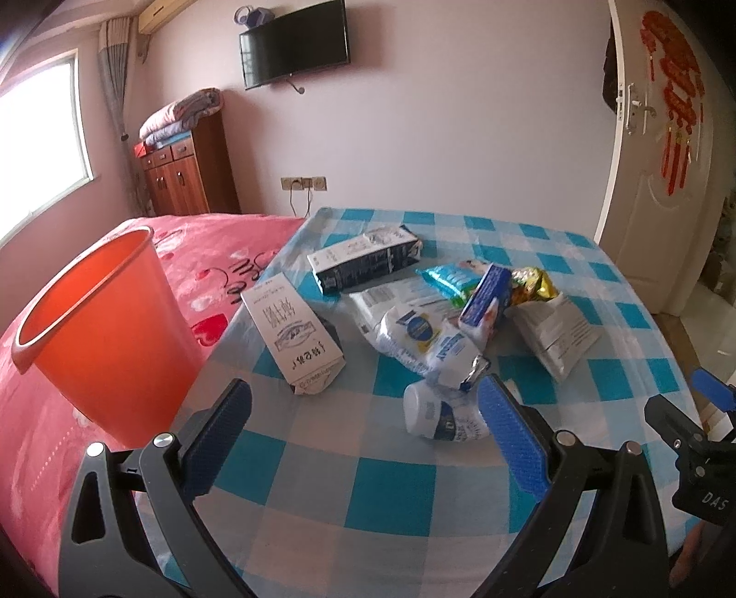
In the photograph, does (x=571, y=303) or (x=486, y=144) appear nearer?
(x=571, y=303)

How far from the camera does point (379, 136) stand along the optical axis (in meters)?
1.341

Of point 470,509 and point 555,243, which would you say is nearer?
point 470,509

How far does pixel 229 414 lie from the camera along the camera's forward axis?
85mm

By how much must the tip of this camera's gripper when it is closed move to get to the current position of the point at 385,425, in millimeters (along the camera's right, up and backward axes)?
(17, -61, -71)

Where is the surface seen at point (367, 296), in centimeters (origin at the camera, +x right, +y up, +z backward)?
(0.4, 0.4, -28.7)

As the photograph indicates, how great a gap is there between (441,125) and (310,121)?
2.488 ft

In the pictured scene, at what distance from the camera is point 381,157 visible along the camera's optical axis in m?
1.411

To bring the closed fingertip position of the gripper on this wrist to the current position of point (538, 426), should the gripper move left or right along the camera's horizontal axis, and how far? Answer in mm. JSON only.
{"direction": "right", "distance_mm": 55}

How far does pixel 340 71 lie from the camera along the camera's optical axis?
3.754 feet

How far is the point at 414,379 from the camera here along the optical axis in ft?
0.769

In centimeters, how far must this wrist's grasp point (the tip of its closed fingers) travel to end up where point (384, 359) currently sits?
12.4

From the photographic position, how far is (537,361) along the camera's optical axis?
236 millimetres

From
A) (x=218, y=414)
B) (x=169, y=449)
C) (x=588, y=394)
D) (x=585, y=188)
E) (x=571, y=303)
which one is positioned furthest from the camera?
(x=585, y=188)

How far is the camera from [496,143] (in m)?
1.138

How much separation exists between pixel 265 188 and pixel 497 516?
2081 mm

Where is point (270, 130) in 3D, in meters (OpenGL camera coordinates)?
(-0.603, 1.094, -1.514)

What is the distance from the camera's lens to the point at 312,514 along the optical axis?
14.7 cm

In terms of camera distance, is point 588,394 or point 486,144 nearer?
point 588,394

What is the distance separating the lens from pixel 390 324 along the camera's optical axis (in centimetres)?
23.0

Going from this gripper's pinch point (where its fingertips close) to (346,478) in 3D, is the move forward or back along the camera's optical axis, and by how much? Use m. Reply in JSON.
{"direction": "forward", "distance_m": 0.038}

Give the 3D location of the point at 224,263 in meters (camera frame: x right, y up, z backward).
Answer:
(-0.341, 0.090, -0.628)

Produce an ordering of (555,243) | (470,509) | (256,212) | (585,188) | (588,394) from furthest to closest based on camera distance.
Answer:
(256,212), (585,188), (555,243), (588,394), (470,509)

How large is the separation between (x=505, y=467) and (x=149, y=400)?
318mm

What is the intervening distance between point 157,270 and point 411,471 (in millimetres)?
288

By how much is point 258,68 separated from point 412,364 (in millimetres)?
1829

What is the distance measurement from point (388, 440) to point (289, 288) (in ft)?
0.574
